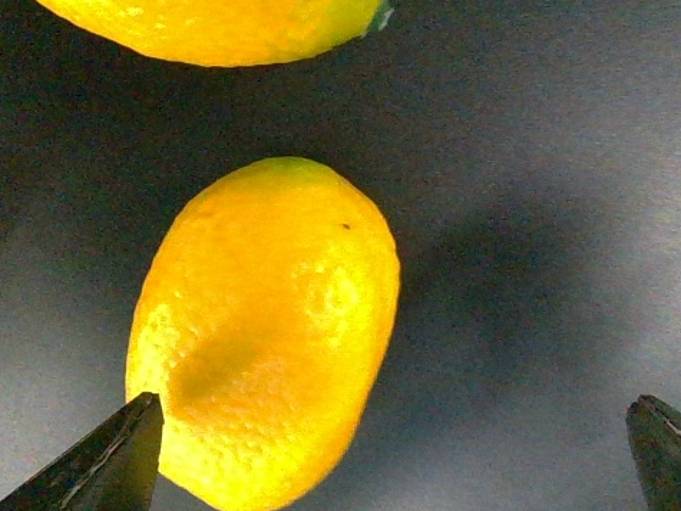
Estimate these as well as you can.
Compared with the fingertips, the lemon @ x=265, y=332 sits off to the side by 2.3 cm to the left.
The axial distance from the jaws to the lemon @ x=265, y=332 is 1.3 cm.
